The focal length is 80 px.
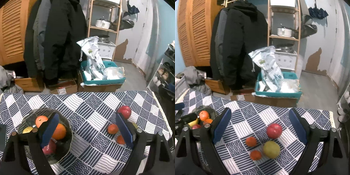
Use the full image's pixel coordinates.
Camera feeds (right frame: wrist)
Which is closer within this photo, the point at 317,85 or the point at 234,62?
the point at 234,62

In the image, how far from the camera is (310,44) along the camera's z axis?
1.192 m

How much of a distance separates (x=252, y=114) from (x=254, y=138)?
13.8 centimetres

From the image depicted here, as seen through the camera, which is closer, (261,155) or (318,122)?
(261,155)

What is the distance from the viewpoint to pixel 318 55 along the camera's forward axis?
4.154 feet

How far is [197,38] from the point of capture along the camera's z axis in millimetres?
573

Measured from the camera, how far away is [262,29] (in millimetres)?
662

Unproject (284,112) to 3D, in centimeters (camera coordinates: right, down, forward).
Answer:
(11.6, 12.7, 40.9)

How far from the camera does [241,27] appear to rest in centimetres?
50.2

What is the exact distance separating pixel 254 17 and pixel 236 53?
0.429 m

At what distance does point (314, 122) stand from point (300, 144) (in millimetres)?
146

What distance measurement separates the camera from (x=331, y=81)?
130.2cm

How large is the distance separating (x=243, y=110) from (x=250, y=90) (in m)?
0.487

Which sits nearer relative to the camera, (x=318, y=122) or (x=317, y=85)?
(x=318, y=122)

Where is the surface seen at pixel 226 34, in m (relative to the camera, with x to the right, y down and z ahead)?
(-0.262, -0.395, 0.487)

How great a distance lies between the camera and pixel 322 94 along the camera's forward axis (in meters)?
1.062

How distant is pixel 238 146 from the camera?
282 millimetres
